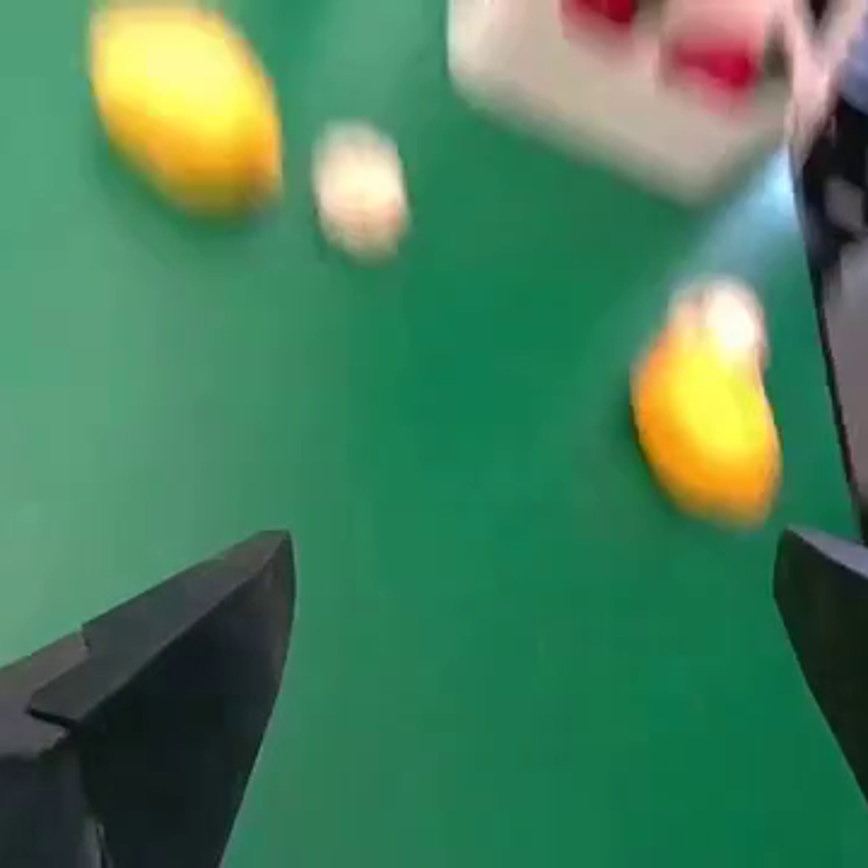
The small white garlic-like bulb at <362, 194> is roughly 4 cm across.
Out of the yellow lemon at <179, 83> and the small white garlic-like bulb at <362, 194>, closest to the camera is the yellow lemon.
